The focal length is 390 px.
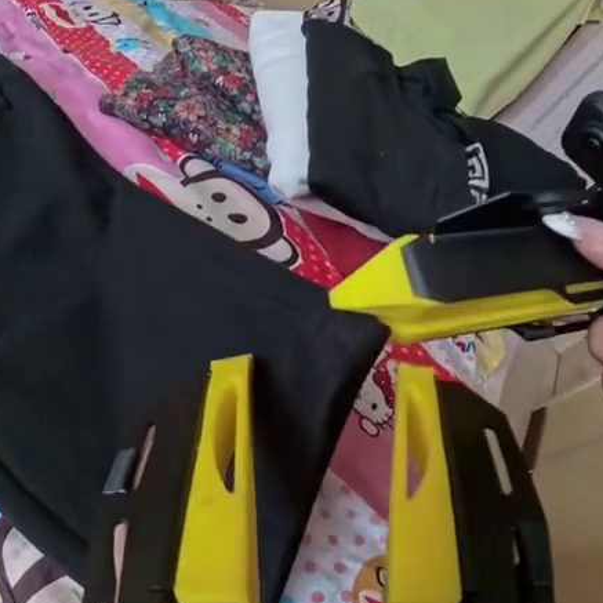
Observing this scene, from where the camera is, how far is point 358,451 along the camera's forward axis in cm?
38.3

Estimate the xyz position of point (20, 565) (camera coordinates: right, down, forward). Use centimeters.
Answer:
(-21.6, 18.1, 19.9)

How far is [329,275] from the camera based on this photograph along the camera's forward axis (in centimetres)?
57.8

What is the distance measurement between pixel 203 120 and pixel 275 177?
0.207 m

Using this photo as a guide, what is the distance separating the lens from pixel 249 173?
2.109 ft

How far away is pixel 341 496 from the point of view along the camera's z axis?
1.098 ft

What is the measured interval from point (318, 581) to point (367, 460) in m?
0.143

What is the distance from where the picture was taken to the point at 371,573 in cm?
28.1

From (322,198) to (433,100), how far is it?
283 millimetres

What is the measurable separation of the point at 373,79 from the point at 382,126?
0.315ft

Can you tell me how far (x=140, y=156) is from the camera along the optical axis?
572 mm

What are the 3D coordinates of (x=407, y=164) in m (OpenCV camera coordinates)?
(0.134, -0.180, 0.483)

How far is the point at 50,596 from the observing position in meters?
0.194

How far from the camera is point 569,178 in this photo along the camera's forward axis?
0.675 metres

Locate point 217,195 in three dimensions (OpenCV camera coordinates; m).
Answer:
(-0.129, -0.165, 0.590)

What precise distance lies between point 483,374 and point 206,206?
1.726 ft

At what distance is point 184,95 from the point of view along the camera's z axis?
60.1 centimetres

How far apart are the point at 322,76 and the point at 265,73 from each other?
0.108m
